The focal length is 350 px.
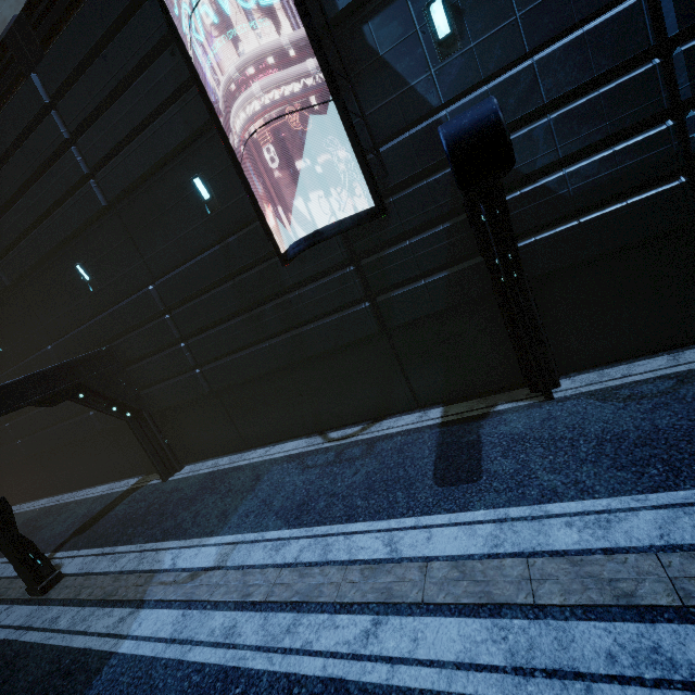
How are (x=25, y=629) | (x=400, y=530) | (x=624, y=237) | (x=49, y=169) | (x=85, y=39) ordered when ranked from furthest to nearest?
(x=49, y=169)
(x=85, y=39)
(x=25, y=629)
(x=624, y=237)
(x=400, y=530)

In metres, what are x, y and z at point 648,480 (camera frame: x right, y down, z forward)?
(3.86, 1.70, 4.45)

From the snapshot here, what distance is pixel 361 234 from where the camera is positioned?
7.75 metres

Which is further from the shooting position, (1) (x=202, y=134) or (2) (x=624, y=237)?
(1) (x=202, y=134)

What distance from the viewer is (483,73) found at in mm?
6293

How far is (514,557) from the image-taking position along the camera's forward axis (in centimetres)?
428

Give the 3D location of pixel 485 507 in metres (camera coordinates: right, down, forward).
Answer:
(2.05, 2.37, 5.14)

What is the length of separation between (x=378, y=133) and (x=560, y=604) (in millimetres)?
8061

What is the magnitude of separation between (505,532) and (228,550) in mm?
5187

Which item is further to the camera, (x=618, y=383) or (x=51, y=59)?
(x=51, y=59)

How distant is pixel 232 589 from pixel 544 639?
4.64 meters

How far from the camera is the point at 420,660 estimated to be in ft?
11.9

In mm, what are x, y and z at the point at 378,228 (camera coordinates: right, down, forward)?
(676, -2597, 7590)

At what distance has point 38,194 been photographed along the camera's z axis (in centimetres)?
1036

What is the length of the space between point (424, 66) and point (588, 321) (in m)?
5.92

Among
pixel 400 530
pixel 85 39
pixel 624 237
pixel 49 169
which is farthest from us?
pixel 49 169

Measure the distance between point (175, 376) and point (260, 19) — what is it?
378 inches

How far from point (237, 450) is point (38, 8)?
1303 cm

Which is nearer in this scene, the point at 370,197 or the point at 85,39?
the point at 370,197

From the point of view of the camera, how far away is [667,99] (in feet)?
18.1

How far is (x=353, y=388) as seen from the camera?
9.41 metres

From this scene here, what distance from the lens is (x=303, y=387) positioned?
9930 mm

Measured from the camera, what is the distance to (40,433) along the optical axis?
48.9 ft
